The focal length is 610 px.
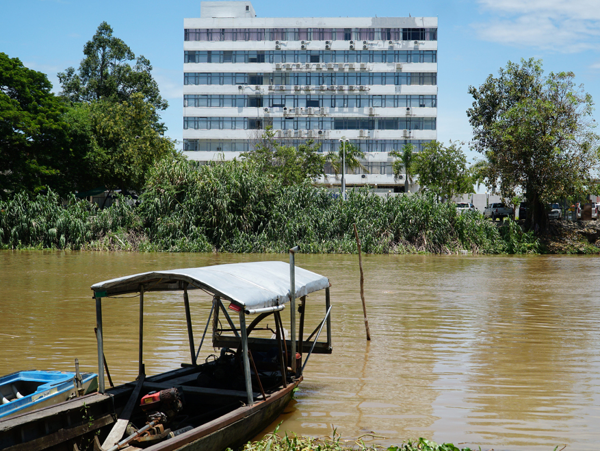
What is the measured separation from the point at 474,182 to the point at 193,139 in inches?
1176

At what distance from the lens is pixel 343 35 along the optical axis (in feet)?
206

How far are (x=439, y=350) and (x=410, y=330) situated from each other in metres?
1.70

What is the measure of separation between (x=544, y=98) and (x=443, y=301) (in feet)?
75.8

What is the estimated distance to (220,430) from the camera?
220 inches

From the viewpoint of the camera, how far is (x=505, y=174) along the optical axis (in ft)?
115

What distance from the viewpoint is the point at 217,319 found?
8.37 meters

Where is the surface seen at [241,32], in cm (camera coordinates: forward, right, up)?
(6405, -614, 2011)

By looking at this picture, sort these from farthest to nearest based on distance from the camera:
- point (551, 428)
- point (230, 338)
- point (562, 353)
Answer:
point (562, 353) → point (230, 338) → point (551, 428)

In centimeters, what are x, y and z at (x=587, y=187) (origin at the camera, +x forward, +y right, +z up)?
(3333, 1573, 208)

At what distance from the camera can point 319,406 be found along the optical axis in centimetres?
741

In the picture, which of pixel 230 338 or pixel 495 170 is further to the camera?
pixel 495 170

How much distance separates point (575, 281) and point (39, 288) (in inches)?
659

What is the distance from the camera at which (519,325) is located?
12.4 metres

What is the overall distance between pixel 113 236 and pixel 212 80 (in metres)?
36.8

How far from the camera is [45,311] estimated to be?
1321 centimetres

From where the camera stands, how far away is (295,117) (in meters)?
63.2

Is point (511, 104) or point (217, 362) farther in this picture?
point (511, 104)

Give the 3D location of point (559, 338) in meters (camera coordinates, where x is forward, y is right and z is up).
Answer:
(11.19, 4.77, -2.08)

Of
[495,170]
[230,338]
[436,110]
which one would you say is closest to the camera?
[230,338]

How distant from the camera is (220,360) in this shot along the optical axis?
7.49m

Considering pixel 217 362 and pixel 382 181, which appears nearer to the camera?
pixel 217 362

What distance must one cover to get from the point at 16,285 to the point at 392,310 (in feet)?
34.8
